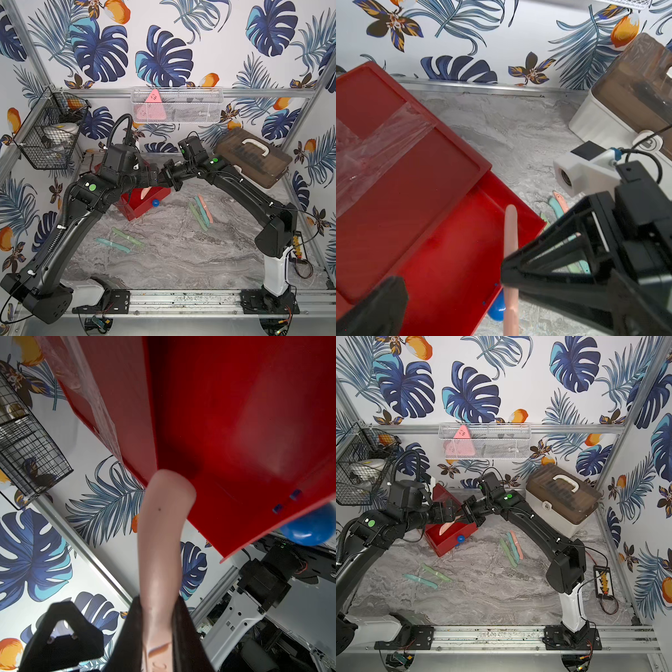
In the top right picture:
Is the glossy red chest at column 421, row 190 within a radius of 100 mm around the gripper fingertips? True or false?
false
